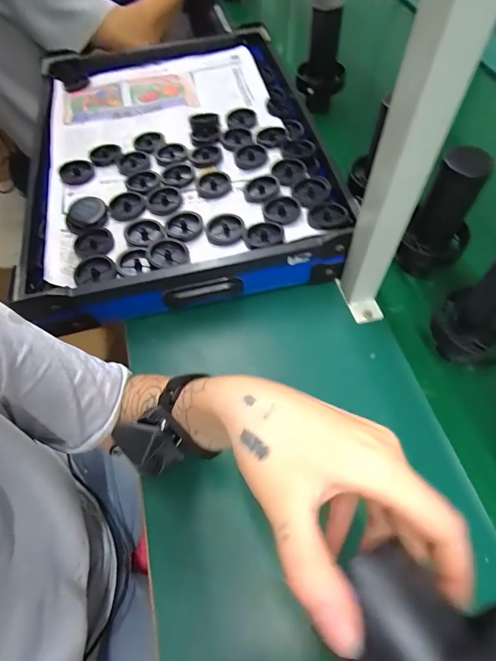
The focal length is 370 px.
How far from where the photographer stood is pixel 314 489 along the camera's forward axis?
6.69 inches

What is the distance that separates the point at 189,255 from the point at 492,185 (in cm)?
66.1

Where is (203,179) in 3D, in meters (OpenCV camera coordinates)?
(-0.067, -0.227, 0.555)

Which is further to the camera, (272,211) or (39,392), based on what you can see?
(272,211)

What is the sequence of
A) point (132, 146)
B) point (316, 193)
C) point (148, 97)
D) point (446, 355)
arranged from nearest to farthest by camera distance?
1. point (446, 355)
2. point (316, 193)
3. point (132, 146)
4. point (148, 97)

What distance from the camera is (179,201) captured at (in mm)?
541

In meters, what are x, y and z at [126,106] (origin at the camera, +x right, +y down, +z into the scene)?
(-0.214, -0.394, 0.654)

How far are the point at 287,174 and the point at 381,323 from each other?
0.260m

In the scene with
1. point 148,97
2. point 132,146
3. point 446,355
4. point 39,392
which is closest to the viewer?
point 39,392

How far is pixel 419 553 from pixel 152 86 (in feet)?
2.596

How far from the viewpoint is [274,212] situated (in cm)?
50.8

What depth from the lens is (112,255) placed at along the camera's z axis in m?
0.484

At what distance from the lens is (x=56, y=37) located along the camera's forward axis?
0.674m

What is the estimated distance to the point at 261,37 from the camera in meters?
0.701

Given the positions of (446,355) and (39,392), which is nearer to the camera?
(39,392)

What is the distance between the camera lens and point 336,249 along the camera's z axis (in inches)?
18.37

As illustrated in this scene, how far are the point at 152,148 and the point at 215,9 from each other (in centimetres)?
54.5

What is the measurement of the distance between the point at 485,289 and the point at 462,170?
0.435 feet

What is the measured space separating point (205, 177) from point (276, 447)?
1.563ft

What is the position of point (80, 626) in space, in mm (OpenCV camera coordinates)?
(-145, 256, 314)

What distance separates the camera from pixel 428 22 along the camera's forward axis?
0.443m

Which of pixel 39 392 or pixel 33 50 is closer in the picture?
pixel 39 392

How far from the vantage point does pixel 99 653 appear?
1.290ft
